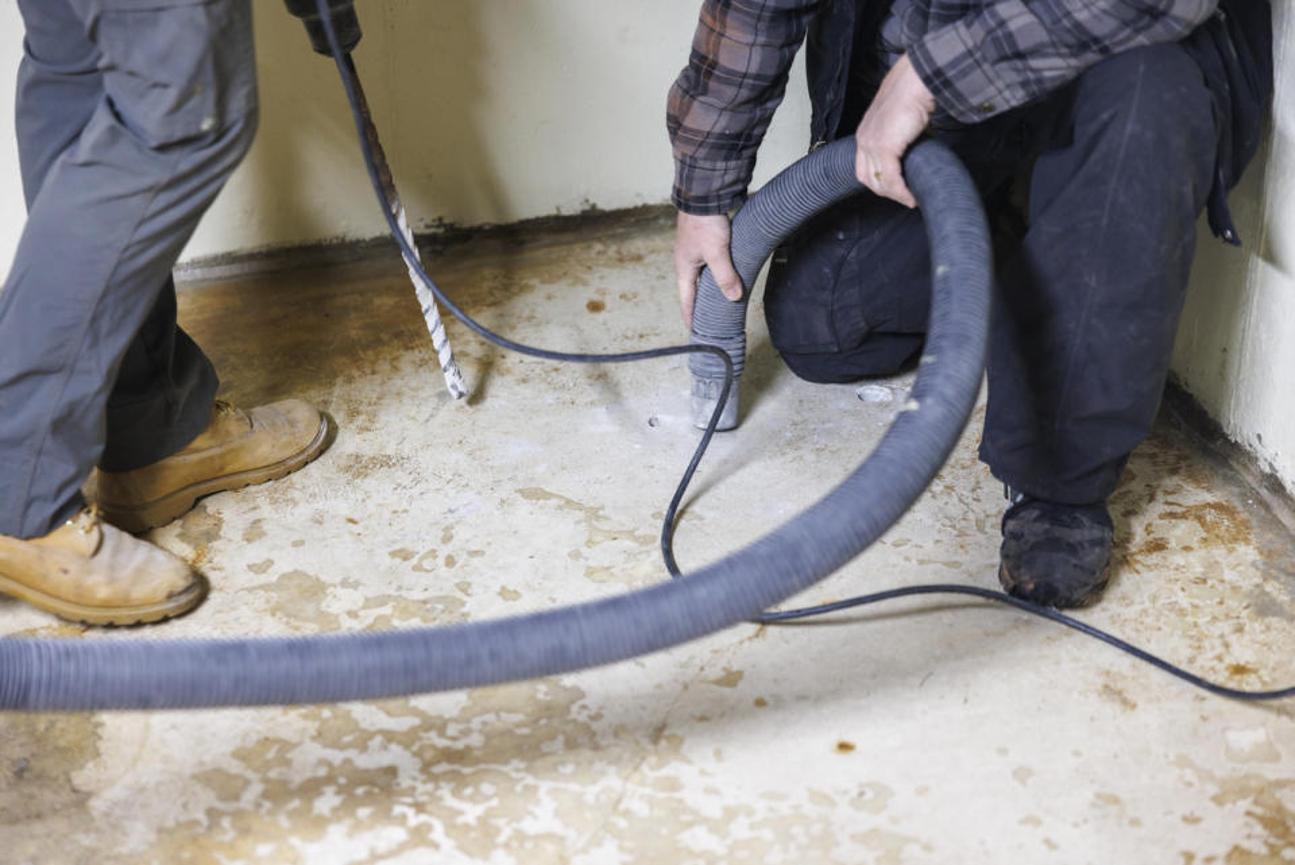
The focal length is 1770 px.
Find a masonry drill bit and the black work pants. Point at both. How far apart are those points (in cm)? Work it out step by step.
Masonry drill bit: at (408, 232), depth ≈ 225.1 cm
Black work pants: at (1044, 275), depth ≈ 187.9 cm
Difference across the image ≈ 73.3 cm
Depth difference = 225.1 - 187.9 = 37.2 cm
Straight-line distance = sqrt(difference across the image^2 + depth difference^2) = sqrt(73.3^2 + 37.2^2) = 82.2 cm
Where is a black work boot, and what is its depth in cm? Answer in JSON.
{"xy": [1055, 551], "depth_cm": 190.7}
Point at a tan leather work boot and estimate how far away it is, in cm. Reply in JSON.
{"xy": [213, 462], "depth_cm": 213.5}
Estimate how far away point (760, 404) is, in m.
2.322
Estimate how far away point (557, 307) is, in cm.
258.3
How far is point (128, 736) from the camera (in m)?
1.817
